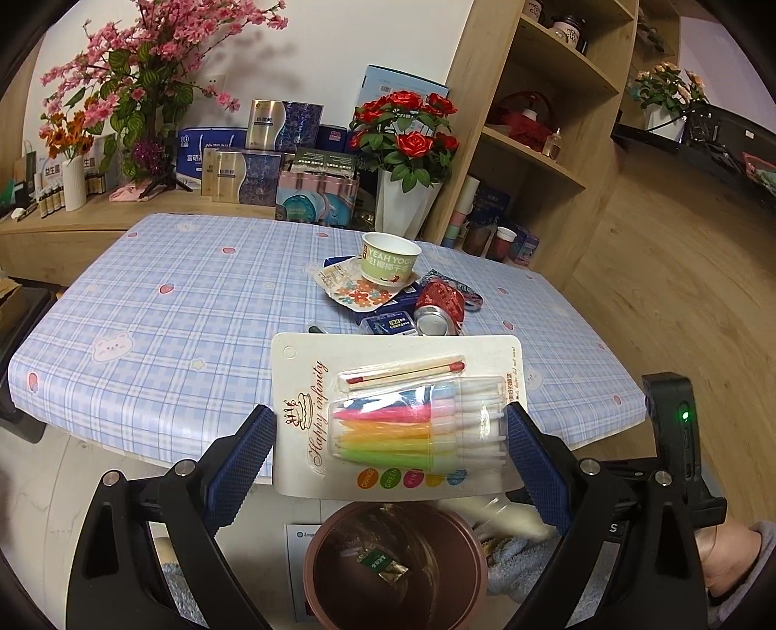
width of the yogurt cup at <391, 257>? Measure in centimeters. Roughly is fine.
Probably around 7 centimeters.

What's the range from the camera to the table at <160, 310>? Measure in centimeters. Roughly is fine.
It's about 34 centimeters away.

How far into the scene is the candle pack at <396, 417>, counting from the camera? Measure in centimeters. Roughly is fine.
11 centimeters from the camera.

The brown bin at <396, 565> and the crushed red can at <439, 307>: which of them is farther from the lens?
I think the brown bin.

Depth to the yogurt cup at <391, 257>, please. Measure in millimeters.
388 millimeters.

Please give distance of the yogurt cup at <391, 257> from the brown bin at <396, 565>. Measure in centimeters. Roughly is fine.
Around 61 centimeters, point to point.

